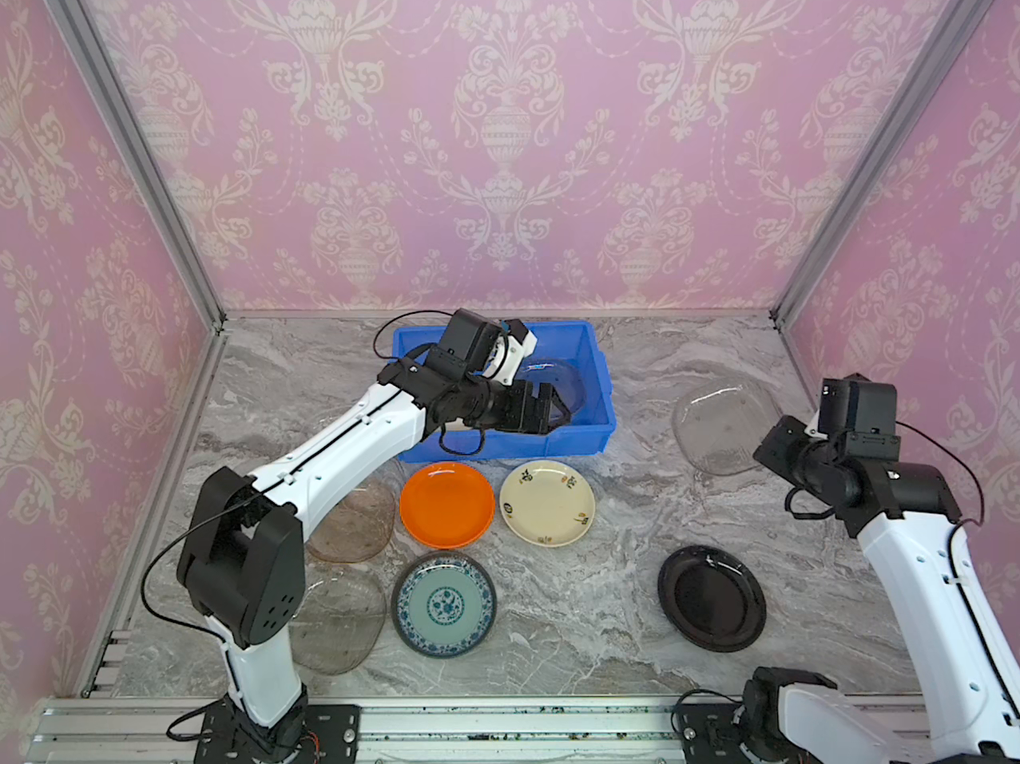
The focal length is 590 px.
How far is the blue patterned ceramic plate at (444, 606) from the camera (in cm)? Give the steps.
Opposite edges: (444, 552), (444, 659)
True size ≈ 14.7 cm
Apparent size = 659 - 552 = 107 px
Distance = focal length * true size / apparent size = 590 * 14.7 / 107 = 81.1 cm
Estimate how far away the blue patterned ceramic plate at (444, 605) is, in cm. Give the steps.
Opposite edges: (391, 605), (497, 605)
True size ≈ 15.2 cm
Apparent size = 497 - 391 = 106 px
Distance = focal length * true size / apparent size = 590 * 15.2 / 106 = 84.6 cm
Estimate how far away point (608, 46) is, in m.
0.859
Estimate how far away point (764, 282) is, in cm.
121.7
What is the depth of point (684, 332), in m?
1.210
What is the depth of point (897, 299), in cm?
95.7
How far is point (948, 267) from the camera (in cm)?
86.6
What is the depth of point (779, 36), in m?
0.846
